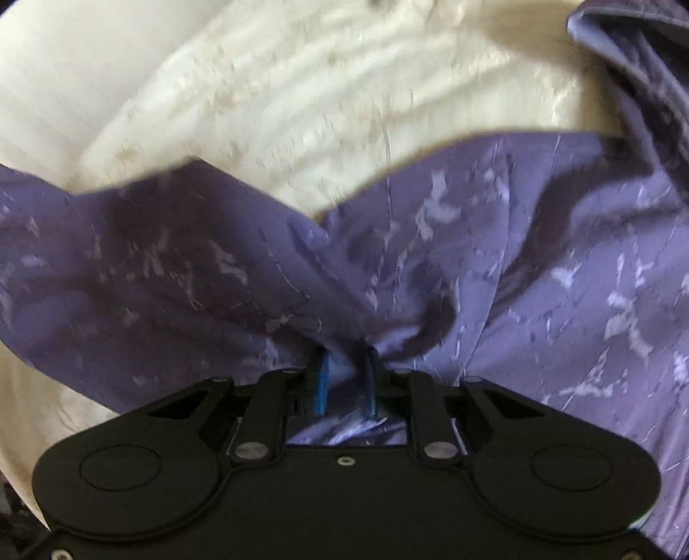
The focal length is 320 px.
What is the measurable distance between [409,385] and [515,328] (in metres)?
0.06

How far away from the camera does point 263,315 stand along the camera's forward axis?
135mm

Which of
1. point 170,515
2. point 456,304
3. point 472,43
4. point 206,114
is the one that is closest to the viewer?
point 170,515

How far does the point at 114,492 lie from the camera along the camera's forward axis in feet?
0.11

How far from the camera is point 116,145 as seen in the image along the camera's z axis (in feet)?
0.94

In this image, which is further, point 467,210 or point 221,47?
point 221,47

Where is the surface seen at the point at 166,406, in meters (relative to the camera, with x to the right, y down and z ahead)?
(-0.048, 0.033, 0.069)

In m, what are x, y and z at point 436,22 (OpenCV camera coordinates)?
(0.079, -0.228, 0.198)

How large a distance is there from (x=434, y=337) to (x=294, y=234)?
0.07m

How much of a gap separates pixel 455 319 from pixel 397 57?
20.1 cm

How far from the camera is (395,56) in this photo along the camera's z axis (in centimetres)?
19.5

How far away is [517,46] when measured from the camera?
16.0 centimetres

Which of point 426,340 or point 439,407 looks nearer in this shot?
point 439,407

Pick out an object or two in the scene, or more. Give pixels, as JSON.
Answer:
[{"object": "hood", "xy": [637, 52]}, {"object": "white bedspread", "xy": [280, 99]}, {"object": "sleeve", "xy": [129, 259]}, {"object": "purple patterned hooded jacket", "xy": [538, 267]}]

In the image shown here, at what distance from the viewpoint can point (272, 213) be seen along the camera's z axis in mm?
144

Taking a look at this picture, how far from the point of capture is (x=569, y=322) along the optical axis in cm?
10.6

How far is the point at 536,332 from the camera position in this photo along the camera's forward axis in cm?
10.9

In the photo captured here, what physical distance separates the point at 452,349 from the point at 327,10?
1.217 feet
